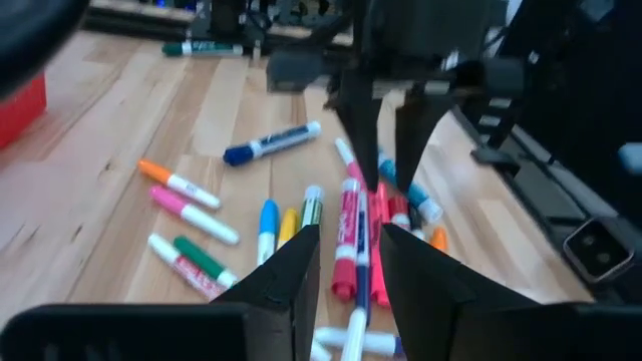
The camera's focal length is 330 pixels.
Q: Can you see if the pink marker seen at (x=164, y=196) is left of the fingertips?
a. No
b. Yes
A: b.
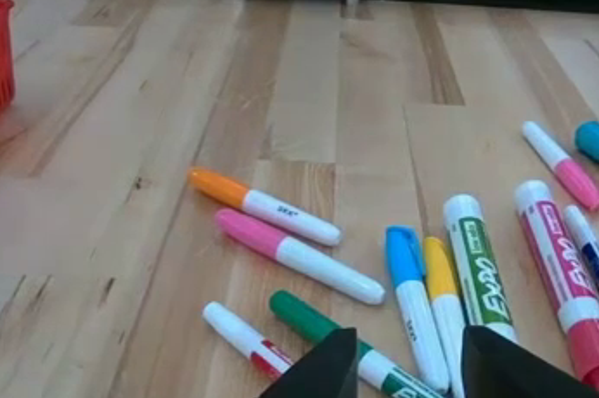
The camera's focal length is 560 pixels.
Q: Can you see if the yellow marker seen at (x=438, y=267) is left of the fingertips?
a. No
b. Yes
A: a.
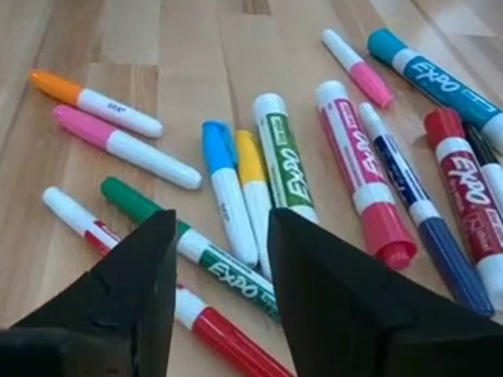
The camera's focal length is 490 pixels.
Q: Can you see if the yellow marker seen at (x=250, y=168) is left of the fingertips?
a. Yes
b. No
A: b.
